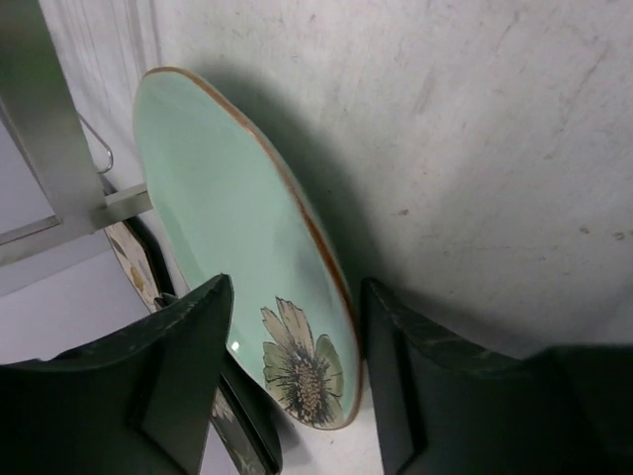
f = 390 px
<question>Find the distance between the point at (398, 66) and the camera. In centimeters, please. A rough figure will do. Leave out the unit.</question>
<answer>10</answer>
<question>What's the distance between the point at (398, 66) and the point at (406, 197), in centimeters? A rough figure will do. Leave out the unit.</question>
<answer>4</answer>
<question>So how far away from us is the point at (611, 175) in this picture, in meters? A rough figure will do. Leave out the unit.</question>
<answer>0.08</answer>
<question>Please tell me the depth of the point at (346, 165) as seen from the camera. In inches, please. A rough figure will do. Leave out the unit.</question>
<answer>5</answer>
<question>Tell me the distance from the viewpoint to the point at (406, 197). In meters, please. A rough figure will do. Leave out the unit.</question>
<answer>0.12</answer>
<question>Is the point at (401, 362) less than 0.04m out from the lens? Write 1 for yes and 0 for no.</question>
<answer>0</answer>
